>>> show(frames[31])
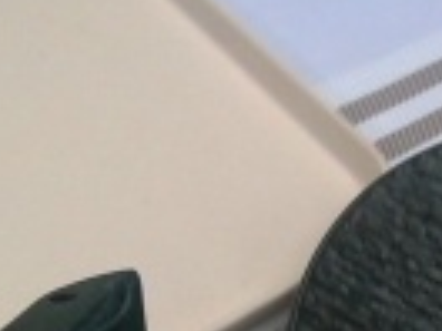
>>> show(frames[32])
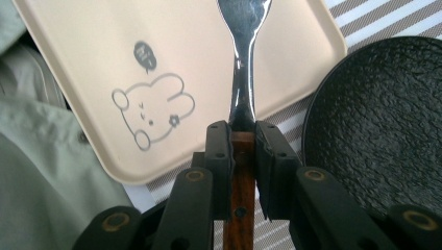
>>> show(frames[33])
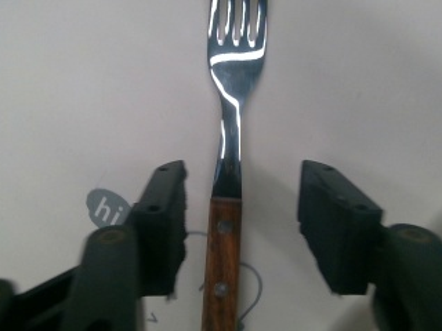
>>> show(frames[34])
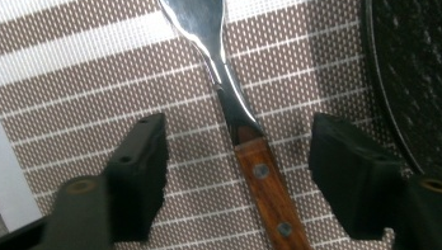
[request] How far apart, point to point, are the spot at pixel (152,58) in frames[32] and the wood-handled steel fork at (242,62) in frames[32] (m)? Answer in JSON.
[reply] {"estimate_m": 0.162}
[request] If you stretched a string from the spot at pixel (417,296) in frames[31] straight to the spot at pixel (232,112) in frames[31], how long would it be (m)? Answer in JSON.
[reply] {"estimate_m": 0.111}
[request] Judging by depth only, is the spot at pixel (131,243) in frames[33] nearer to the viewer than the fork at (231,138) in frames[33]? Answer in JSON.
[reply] {"estimate": true}
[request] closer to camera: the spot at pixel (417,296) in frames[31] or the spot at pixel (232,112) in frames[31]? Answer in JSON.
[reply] {"estimate": "spot at pixel (417,296) in frames[31]"}
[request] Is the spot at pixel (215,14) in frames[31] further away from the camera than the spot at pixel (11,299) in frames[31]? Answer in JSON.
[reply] {"estimate": true}
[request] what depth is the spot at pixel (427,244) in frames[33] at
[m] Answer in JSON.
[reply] {"estimate_m": 0.064}
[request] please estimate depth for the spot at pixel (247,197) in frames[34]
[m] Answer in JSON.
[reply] {"estimate_m": 0.123}
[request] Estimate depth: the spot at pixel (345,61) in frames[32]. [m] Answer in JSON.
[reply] {"estimate_m": 0.212}
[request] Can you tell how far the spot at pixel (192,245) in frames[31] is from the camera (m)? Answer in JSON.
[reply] {"estimate_m": 0.248}
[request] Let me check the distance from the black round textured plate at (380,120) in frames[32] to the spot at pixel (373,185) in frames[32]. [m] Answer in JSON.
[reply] {"estimate_m": 0.066}
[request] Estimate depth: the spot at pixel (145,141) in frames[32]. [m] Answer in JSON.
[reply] {"estimate_m": 0.230}
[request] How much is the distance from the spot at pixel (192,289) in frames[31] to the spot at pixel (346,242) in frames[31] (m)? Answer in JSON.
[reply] {"estimate_m": 0.052}
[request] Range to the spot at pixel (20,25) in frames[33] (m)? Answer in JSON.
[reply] {"estimate_m": 0.134}
